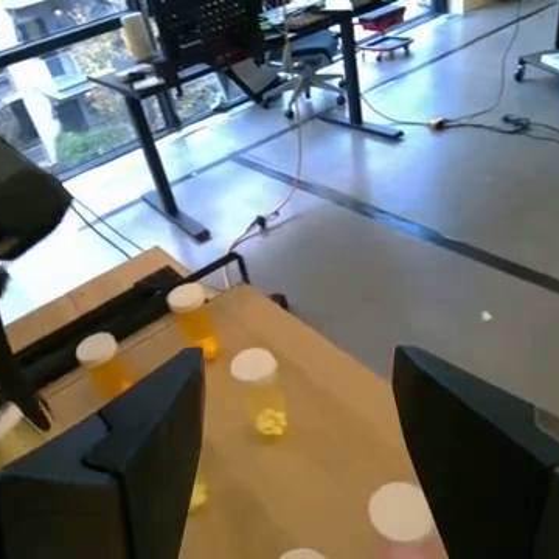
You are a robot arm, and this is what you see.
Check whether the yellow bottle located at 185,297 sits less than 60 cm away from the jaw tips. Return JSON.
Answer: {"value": true}
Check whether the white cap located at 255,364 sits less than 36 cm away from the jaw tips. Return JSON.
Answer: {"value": true}
